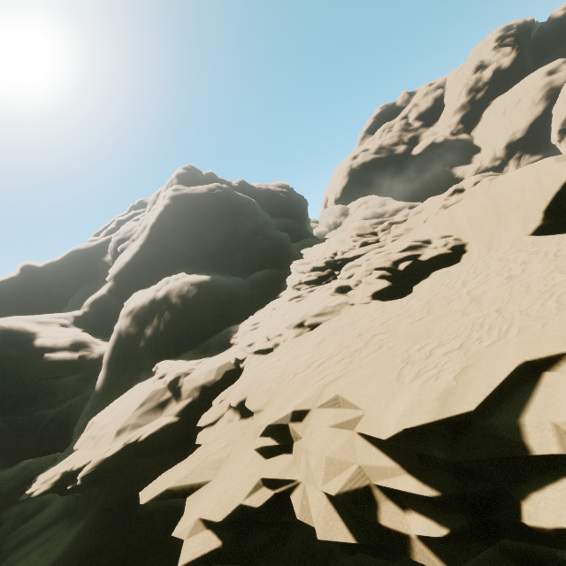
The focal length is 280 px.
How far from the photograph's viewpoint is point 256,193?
61.1 m

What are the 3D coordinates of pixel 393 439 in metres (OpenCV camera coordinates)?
(0.95, 1.35, 2.43)

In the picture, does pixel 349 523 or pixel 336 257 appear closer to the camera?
pixel 349 523

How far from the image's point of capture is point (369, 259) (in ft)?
44.1

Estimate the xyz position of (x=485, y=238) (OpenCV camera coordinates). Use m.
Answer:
(7.12, -1.57, 9.93)

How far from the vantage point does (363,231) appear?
67.1 ft

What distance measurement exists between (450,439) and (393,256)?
11047 mm

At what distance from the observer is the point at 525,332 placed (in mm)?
3016

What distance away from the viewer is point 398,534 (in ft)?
7.65

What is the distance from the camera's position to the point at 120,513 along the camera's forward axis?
45.2 feet

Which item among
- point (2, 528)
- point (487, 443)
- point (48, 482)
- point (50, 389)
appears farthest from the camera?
point (50, 389)

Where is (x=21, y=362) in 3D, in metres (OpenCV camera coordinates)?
(-20.10, 6.09, 21.77)

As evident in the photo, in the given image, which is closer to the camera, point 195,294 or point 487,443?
point 487,443

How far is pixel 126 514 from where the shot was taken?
1377 cm

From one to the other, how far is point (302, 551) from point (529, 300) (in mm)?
4301

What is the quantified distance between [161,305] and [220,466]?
20.9 meters

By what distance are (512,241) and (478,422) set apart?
27.1 ft

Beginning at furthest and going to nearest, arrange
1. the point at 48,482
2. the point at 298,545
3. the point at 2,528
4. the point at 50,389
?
the point at 50,389 → the point at 2,528 → the point at 48,482 → the point at 298,545

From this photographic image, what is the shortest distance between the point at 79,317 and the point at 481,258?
37445mm

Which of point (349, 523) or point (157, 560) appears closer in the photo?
point (349, 523)

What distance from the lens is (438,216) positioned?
1467 cm

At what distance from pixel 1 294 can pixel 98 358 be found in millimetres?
31384

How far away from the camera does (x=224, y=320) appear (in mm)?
25172
